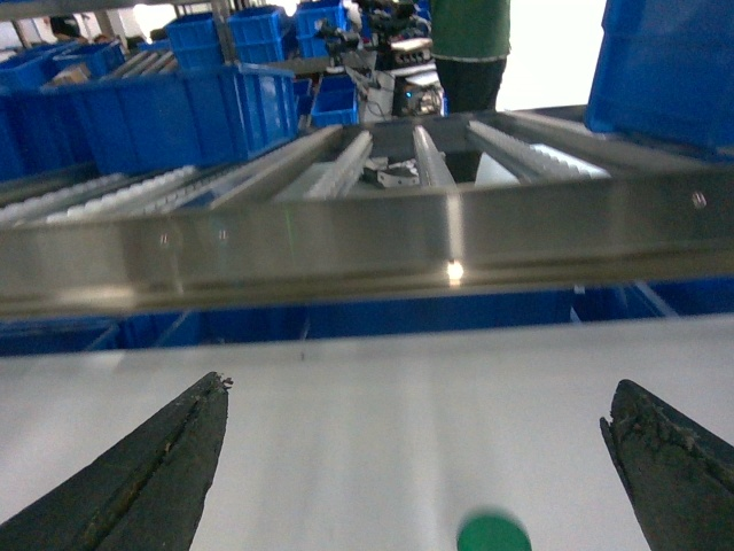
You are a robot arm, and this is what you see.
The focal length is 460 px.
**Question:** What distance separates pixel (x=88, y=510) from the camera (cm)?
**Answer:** Its depth is about 6.2cm.

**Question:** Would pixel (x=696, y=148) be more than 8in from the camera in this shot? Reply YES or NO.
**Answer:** YES

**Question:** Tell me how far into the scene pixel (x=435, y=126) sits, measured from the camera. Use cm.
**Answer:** About 112.2cm.

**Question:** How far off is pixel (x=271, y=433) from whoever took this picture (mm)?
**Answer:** Roughly 411mm.

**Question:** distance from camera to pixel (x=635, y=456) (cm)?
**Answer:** That's 8.9cm.

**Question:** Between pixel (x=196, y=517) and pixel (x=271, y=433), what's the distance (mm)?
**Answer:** Somewhere around 338mm.

